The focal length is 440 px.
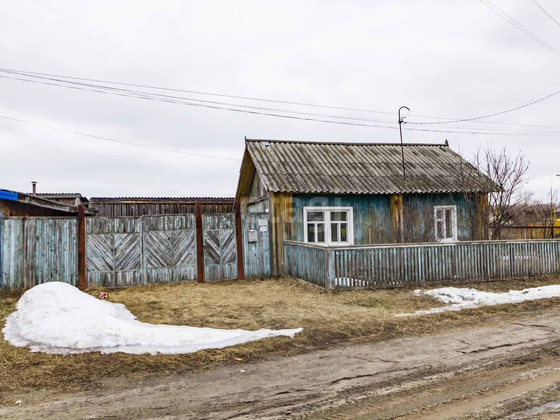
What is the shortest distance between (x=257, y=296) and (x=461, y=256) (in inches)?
218

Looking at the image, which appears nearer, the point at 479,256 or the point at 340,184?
the point at 479,256

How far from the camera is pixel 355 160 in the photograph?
17.0 meters

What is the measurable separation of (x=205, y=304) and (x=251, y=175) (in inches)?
363

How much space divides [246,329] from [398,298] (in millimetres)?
4131

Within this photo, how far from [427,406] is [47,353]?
15.9ft

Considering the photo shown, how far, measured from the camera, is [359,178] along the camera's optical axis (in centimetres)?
1555

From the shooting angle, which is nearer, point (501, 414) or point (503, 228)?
point (501, 414)

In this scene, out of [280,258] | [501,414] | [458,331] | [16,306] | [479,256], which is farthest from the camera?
[280,258]

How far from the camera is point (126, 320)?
7.70 meters

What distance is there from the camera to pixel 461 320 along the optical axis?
25.3 ft

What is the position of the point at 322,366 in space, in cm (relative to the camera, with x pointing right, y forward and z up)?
(51, 525, -188)

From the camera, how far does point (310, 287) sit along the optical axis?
1137cm

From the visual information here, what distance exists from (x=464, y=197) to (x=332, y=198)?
4.55 metres

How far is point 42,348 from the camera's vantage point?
616 cm

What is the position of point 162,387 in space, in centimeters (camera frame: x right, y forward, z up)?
(-125, 470, -189)

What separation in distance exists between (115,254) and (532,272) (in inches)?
461

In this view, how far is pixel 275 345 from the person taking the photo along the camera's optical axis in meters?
6.25

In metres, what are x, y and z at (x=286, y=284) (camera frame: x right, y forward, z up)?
(0.19, 12.23, -2.09)

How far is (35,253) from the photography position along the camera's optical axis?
11.7m

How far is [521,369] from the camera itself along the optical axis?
4927mm

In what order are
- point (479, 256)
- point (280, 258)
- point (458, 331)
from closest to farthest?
1. point (458, 331)
2. point (479, 256)
3. point (280, 258)
